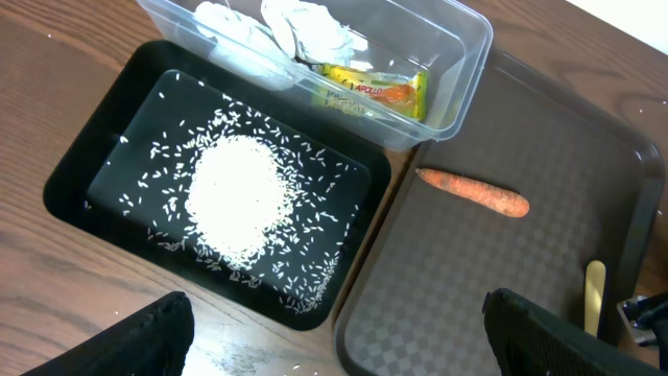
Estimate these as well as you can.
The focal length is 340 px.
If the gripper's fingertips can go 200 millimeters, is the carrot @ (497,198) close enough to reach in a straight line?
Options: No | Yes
No
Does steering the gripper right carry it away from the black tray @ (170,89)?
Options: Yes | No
Yes
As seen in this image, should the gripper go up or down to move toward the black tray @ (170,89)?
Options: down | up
up
